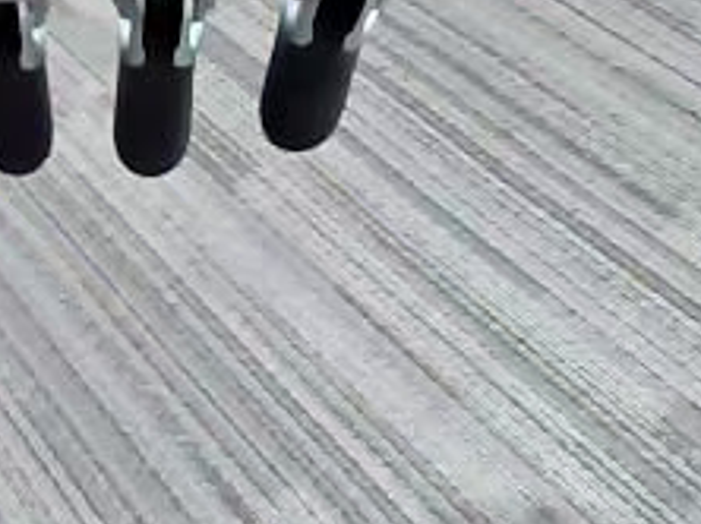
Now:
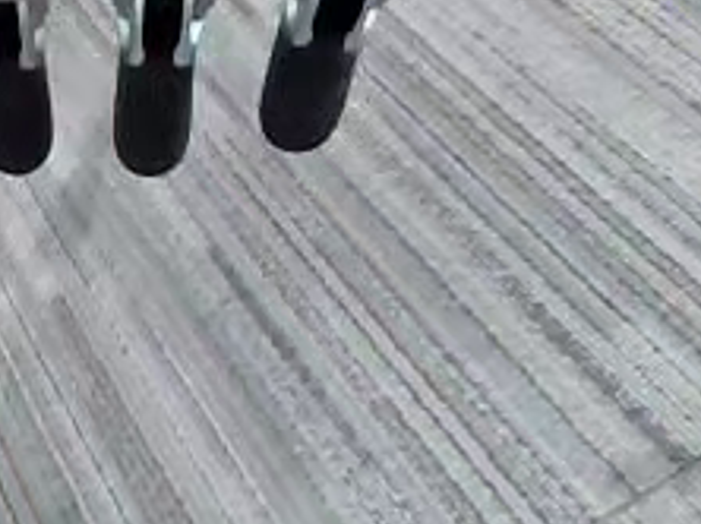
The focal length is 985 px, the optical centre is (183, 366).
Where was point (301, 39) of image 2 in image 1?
on the gripper
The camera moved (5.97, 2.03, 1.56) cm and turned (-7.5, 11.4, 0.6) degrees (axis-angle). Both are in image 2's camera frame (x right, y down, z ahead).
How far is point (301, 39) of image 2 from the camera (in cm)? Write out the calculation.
Same point in image 1: it moves with the camera, so can't triangulate
Depth: about 16.7 cm
